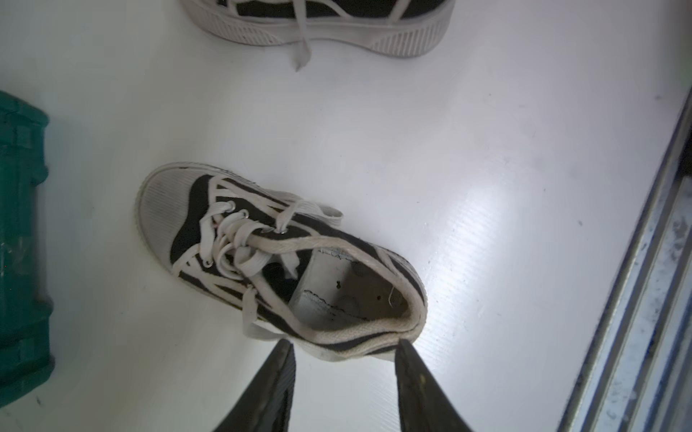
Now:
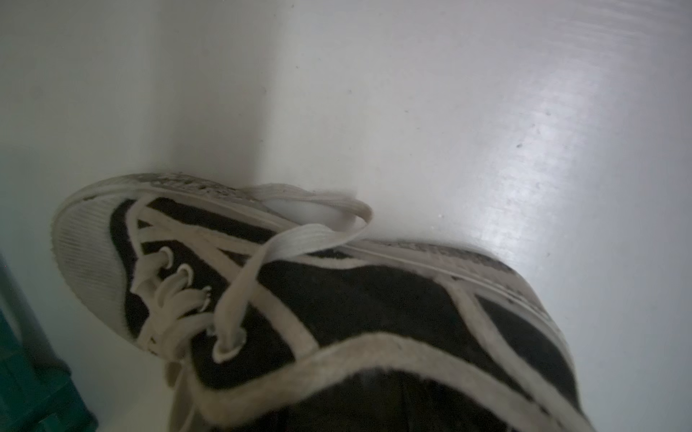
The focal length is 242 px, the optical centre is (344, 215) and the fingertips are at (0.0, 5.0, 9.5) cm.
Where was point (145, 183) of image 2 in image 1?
[217, 169]
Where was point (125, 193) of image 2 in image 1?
[207, 171]
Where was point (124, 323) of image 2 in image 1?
[168, 250]
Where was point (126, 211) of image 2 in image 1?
[209, 179]
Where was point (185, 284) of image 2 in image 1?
[244, 217]
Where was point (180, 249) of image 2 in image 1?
[242, 202]
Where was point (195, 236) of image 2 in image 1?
[253, 198]
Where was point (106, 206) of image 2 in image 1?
[194, 174]
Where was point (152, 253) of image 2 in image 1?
[223, 202]
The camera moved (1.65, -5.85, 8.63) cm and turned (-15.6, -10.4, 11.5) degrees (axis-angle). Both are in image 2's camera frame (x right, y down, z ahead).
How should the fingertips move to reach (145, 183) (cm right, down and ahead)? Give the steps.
Match in image 1: (217, 169)
Lens distortion: small
Without the rotation = (217, 169) rotated by (15.6, 10.4, -11.5) degrees = (248, 125)
Disparity in x = 248 - 145 = 103 px
Pixels from centre = 248 - 344 = -96 px
Depth = (focal length · move right - pixels from centre · move ahead) / disparity = (242 · 1.65 - (-96) · 8.63) / 103 = (399.3 - (-828.48)) / 103 = 1227.78 / 103 = 11.9 cm
Right of the camera = (x - centre x) · depth / focal length = (145 - 344) · 11.9 / 242 = -9.8 cm
Down from the camera = (y - centre y) · depth / focal length = (183 - 215) · 11.9 / 242 = -1.6 cm
From the fingertips = (right, down, depth) - fingertips = (-9.8, -1.6, 11.9) - (0.0, 5.0, 9.5) = (-9.8, -6.6, 2.4) cm
Between the fingers? no
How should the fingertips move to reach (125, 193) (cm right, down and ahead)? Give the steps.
Match in image 1: (207, 171)
Lens distortion: small
Without the rotation = (207, 171) rotated by (15.6, 10.4, -11.5) degrees = (240, 130)
Disparity in x = 240 - 125 = 115 px
Pixels from centre = 240 - 344 = -104 px
Depth = (focal length · move right - pixels from centre · move ahead) / disparity = (242 · 1.65 - (-104) · 8.63) / 115 = (399.3 - (-897.52)) / 115 = 1296.82 / 115 = 11.3 cm
Right of the camera = (x - centre x) · depth / focal length = (125 - 344) · 11.3 / 242 = -10.2 cm
Down from the camera = (y - centre y) · depth / focal length = (193 - 215) · 11.3 / 242 = -1.0 cm
From the fingertips = (right, down, depth) - fingertips = (-10.2, -1.0, 11.3) - (0.0, 5.0, 9.5) = (-10.2, -6.0, 1.8) cm
Between the fingers? no
